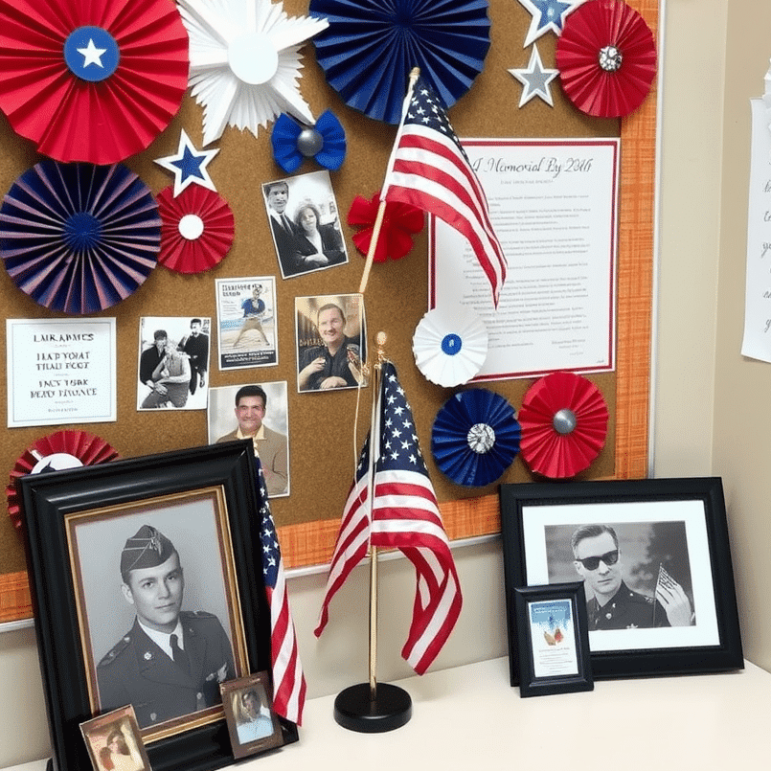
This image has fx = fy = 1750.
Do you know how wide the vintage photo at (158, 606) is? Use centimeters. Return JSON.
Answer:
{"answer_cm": 15.8}
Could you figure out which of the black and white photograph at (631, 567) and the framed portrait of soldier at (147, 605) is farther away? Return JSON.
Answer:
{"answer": "black and white photograph"}
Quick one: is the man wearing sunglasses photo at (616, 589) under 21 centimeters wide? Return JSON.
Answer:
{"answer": true}
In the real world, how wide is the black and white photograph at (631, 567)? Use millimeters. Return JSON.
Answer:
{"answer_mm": 254}
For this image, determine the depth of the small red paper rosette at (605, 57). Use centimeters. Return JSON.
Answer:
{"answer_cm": 199.8}
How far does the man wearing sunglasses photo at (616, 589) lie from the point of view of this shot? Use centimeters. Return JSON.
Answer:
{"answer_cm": 202.6}
